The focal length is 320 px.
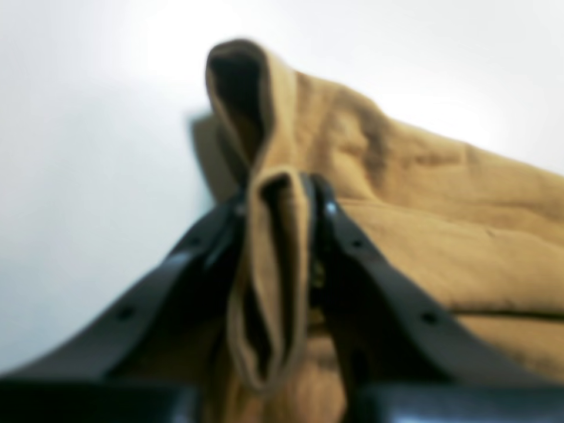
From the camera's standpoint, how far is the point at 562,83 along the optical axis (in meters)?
0.202

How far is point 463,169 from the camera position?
0.522 ft

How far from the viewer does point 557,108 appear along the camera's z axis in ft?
0.653

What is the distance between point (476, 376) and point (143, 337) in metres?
0.055

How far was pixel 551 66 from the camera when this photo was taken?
19.9cm

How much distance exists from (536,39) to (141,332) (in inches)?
10.27

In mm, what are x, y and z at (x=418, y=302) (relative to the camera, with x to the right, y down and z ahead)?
(28, 19, 66)

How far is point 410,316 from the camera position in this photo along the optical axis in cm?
6.2

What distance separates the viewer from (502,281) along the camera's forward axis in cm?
15.3

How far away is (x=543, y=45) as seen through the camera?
0.198 metres

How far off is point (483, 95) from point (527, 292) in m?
0.108

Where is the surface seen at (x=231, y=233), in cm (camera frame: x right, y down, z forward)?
(-1.4, 0.6, 9.0)

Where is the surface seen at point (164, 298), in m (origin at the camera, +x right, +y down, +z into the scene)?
(-0.024, 0.018, 0.064)

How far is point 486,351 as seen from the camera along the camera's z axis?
0.184ft

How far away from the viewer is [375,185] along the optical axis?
14.9 centimetres
